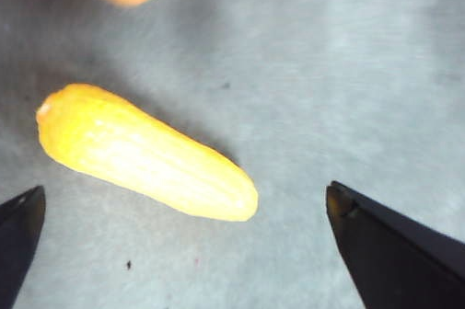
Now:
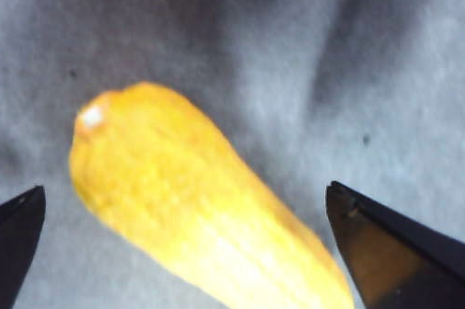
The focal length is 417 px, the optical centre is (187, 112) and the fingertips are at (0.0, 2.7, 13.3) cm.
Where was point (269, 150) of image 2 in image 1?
[167, 109]
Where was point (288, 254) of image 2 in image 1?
[187, 153]
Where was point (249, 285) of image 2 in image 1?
[169, 177]
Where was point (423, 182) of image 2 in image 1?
[277, 102]
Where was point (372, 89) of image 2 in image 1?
[216, 54]
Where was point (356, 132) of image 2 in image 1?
[218, 83]
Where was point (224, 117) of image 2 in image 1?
[130, 96]
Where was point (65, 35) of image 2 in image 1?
[15, 76]
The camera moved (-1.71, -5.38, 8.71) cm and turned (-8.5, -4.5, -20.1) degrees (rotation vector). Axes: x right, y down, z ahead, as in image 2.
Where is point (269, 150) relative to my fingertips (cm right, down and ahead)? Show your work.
In image 1: (167, 109)
Lens distortion: small
With the camera's turn undone = (167, 109) rotated by (8.5, 4.5, 20.1) degrees = (212, 47)
Parallax in y = 47 - 150 = -103 px
Pixels from centre = 47 - 112 = -65 px
Depth = (focal length · move down - pixels from centre · move ahead) / parallax = (417 · (-5.38) - (-65) · 8.71) / (-103) = (-2243.46 - (-566.15)) / (-103) = -1677.31 / (-103) = 16.3 cm
Right of the camera = (x - centre x) · depth / focal length = (269 - 187) · 16.3 / 417 = 3.2 cm
Down from the camera = (y - centre y) · depth / focal length = (150 - 112) · 16.3 / 417 = 1.5 cm
Offset = (right, down, depth) - fingertips = (3.2, 1.5, 16.3) - (0.0, 2.7, 13.3) = (3.2, -1.2, 3.0) cm
Would closing now pinch that exact spot? no
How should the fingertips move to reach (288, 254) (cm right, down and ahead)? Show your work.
In image 1: (187, 153)
Lens distortion: small
With the camera's turn undone = (187, 153) rotated by (8.5, 4.5, 20.1) degrees = (216, 95)
Parallax in y = 95 - 254 = -159 px
Pixels from centre = 95 - 112 = -17 px
Depth = (focal length · move down - pixels from centre · move ahead) / parallax = (417 · (-5.38) - (-17) · 8.71) / (-159) = (-2243.46 - (-148.07)) / (-159) = -2095.39 / (-159) = 13.2 cm
Right of the camera = (x - centre x) · depth / focal length = (288 - 187) · 13.2 / 417 = 3.2 cm
Down from the camera = (y - centre y) · depth / focal length = (254 - 112) · 13.2 / 417 = 4.5 cm
Offset = (right, down, depth) - fingertips = (3.2, 4.5, 13.2) - (0.0, 2.7, 13.3) = (3.2, 1.8, -0.1) cm
Would closing now pinch that exact spot? maybe
